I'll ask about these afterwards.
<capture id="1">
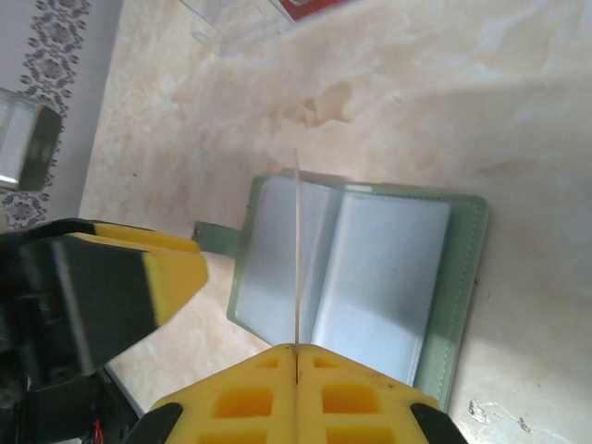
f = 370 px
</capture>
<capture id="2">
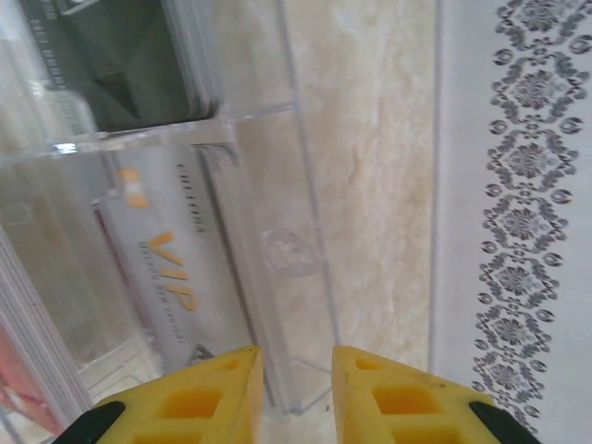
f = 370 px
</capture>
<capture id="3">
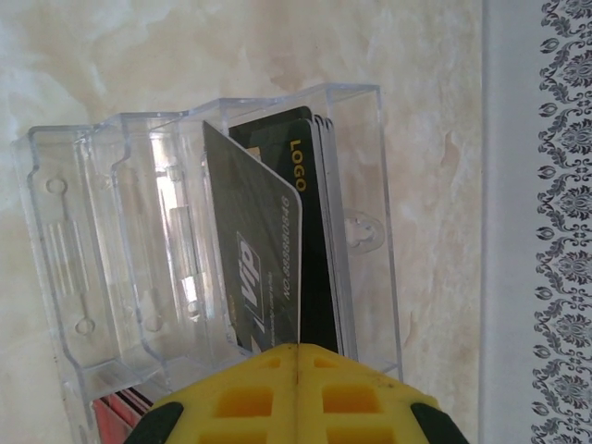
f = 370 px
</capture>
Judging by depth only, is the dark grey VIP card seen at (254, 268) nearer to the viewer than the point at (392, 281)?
Yes
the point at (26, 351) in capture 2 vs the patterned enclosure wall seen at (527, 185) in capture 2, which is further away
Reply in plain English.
Between the patterned enclosure wall seen at (527, 185) in capture 2 and the point at (26, 351) in capture 2, the one that lies farther from the camera is the patterned enclosure wall seen at (527, 185) in capture 2.
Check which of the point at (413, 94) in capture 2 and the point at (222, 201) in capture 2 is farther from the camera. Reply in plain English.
Seen from the camera, of the point at (413, 94) in capture 2 and the point at (222, 201) in capture 2 the further one is the point at (413, 94) in capture 2.
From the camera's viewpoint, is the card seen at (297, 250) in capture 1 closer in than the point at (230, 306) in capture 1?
Yes
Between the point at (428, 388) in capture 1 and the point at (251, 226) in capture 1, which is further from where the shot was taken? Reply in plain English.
Of the point at (251, 226) in capture 1 and the point at (428, 388) in capture 1, the more remote from the camera is the point at (251, 226) in capture 1.
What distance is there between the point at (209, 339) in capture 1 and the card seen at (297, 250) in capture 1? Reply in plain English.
In the real scene, the point at (209, 339) in capture 1 and the card seen at (297, 250) in capture 1 are separated by 12.4 centimetres, point to point.
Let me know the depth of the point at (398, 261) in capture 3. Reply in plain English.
From the lens, the point at (398, 261) in capture 3 is about 28.4 centimetres away.
